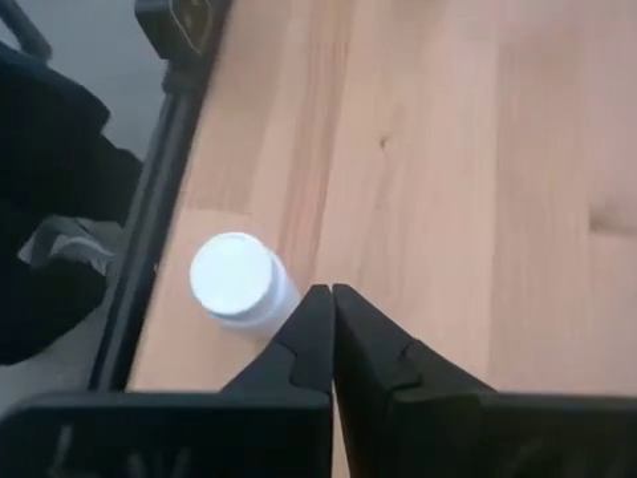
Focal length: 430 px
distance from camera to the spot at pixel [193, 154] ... 28.5 cm.
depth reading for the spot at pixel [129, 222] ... 27.1 cm.
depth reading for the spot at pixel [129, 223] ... 27.0 cm.
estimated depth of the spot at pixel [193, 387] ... 23.2 cm.
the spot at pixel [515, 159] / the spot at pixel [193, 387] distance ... 22.2 cm.
